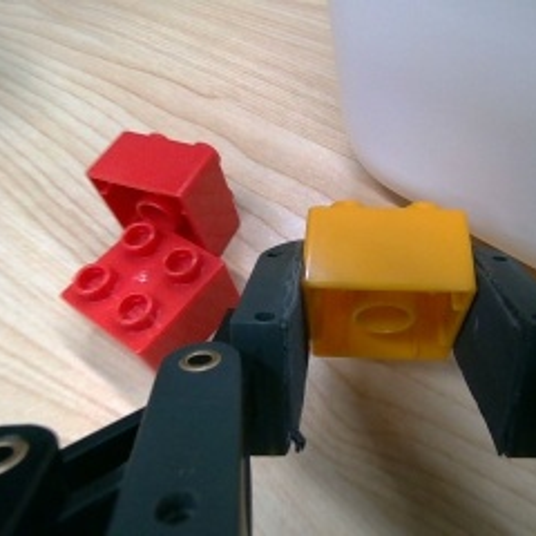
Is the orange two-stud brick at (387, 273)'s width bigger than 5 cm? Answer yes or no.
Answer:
no
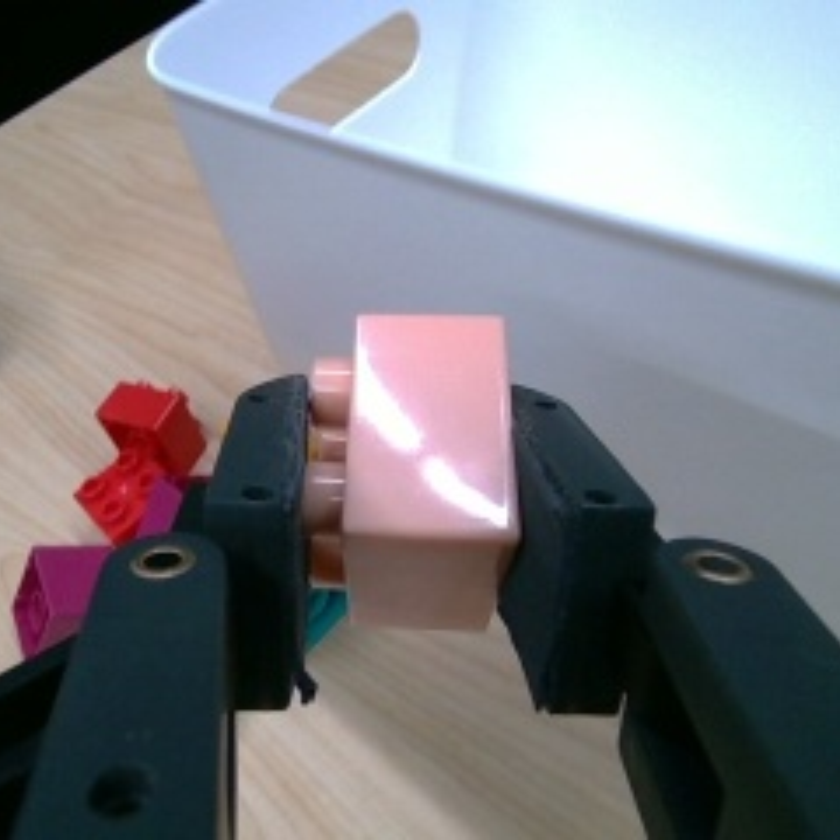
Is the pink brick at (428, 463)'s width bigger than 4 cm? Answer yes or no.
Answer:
no
